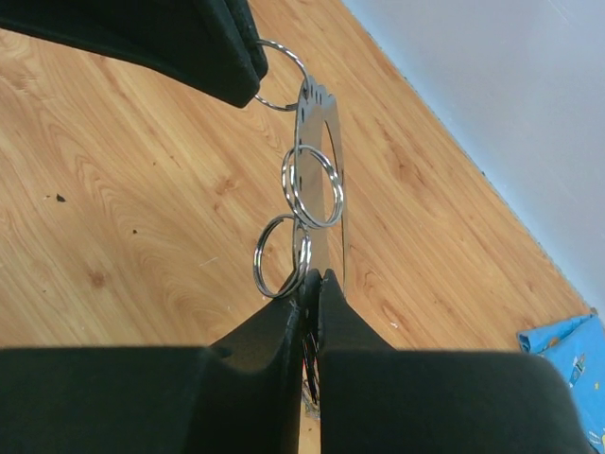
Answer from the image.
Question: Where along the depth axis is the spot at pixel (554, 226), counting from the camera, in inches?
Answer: 26.7 inches

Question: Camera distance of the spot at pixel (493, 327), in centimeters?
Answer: 56.6 centimeters

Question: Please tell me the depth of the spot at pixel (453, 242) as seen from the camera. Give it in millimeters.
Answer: 604 millimeters

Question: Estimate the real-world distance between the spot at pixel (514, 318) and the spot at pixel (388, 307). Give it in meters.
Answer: 0.229 meters

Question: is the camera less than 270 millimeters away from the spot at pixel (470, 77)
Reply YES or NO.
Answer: NO

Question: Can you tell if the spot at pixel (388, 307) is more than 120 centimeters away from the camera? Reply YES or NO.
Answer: NO

